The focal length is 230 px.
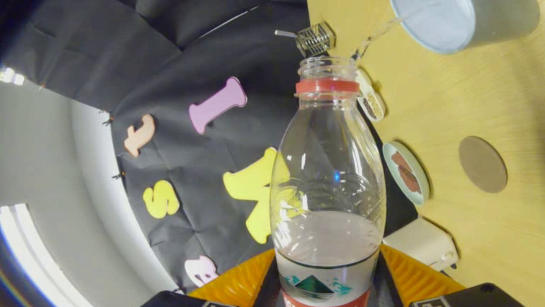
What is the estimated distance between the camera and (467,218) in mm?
340

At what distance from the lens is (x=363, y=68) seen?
517mm

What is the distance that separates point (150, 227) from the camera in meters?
1.130

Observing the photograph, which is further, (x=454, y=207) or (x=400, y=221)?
(x=400, y=221)

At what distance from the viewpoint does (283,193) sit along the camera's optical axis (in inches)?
4.13

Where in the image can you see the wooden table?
(543,190)

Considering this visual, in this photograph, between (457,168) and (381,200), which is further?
(457,168)

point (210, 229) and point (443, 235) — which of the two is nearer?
point (443, 235)

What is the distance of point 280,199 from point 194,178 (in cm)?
99.4

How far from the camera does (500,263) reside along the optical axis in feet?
0.742

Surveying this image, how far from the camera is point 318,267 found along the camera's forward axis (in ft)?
0.312

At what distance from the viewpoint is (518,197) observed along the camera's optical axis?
15.1 centimetres

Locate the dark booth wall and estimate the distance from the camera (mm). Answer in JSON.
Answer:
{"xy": [176, 70], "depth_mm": 1058}

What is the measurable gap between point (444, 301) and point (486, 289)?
22 mm

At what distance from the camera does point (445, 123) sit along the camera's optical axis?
27.8cm

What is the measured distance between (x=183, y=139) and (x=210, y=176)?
0.251 m

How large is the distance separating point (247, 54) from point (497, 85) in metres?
1.002

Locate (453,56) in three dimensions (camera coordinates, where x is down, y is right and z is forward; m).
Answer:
(-0.125, 0.187, 0.172)

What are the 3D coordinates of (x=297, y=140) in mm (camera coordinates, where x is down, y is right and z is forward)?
(-7, 11, 103)
